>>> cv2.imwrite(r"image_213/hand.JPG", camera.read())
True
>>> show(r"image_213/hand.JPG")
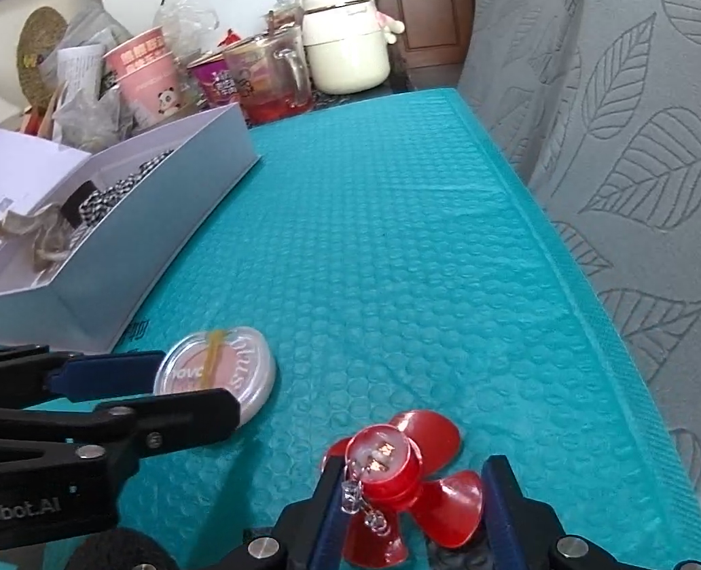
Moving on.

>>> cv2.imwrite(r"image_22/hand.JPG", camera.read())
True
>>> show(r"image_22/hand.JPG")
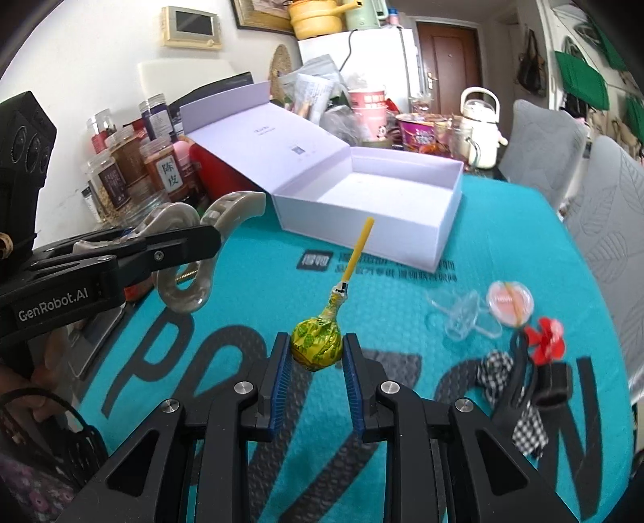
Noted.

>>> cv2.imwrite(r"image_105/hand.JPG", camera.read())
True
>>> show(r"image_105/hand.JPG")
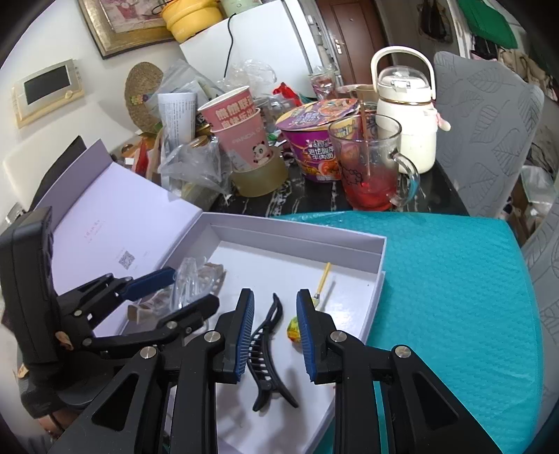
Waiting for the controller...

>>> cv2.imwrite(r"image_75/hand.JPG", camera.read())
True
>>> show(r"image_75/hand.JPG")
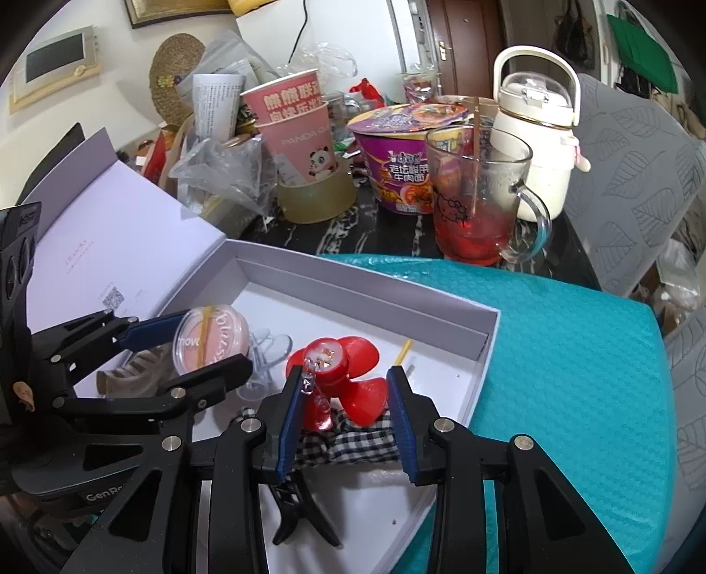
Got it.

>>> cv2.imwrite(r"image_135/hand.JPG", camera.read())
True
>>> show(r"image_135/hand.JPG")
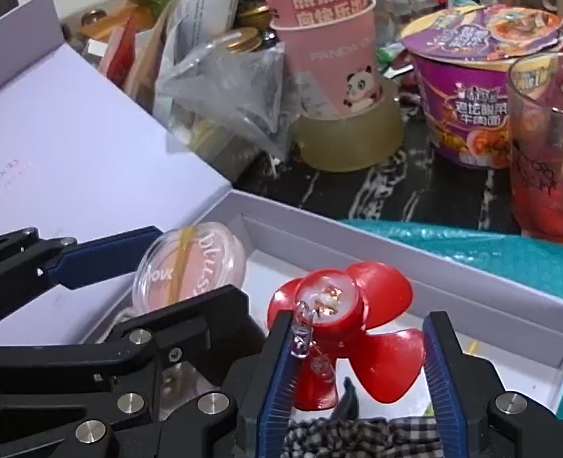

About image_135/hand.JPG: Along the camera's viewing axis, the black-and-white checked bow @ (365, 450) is 14.5 cm out.
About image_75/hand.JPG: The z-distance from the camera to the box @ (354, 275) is 16.6 cm.
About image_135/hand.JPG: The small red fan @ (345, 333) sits 10.6 cm from the camera.
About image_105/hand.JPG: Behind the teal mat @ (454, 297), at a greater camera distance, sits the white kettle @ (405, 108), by 6.0 cm.
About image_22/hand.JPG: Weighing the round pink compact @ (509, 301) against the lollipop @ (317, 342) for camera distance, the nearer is the lollipop.
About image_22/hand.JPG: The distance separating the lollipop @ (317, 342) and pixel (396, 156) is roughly 40.2 cm.
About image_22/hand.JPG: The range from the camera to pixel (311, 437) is 15.4 cm.
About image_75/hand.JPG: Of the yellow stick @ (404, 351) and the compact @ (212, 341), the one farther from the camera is the yellow stick.
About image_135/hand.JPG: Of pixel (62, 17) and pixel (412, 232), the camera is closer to pixel (412, 232).
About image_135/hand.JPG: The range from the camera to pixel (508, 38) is 25.2 cm.
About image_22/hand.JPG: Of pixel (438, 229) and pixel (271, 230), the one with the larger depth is pixel (271, 230).
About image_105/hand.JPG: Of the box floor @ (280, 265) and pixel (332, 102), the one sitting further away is pixel (332, 102).
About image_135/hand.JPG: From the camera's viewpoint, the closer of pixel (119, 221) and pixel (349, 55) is pixel (119, 221).
